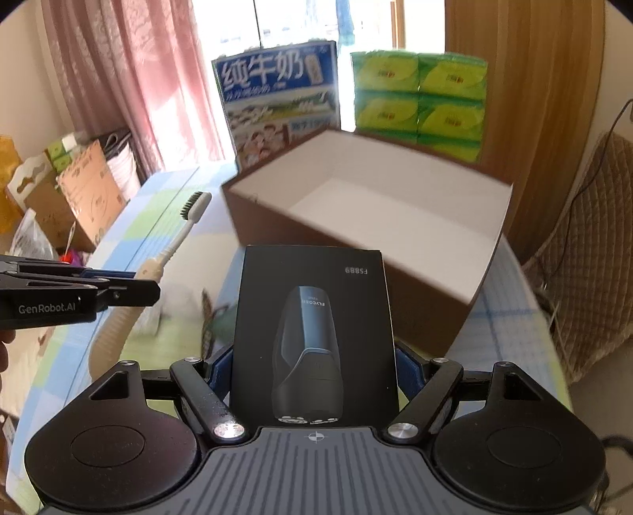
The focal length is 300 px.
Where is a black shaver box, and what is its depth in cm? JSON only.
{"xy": [313, 344], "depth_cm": 10.2}
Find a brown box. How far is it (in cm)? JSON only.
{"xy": [339, 188], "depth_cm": 54.5}
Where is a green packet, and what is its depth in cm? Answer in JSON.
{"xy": [458, 119], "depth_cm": 46.5}
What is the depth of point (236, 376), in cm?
10.2
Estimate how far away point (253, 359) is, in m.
0.105
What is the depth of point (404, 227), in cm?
46.0
